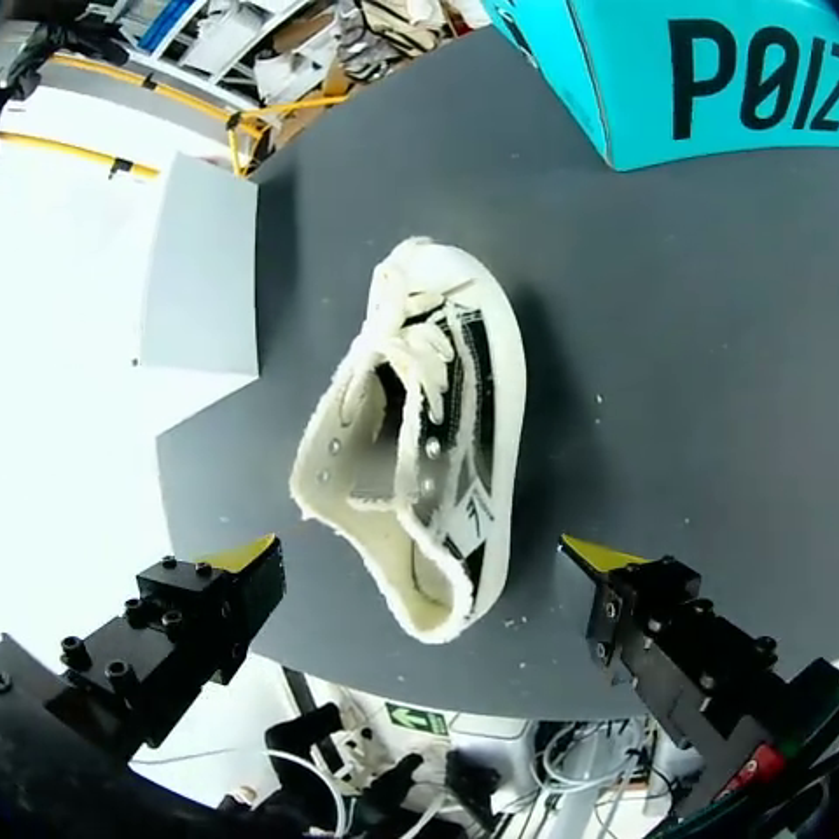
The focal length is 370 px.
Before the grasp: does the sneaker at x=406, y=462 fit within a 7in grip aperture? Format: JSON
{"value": true}
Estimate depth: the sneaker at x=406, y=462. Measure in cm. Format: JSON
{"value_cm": 15.9}
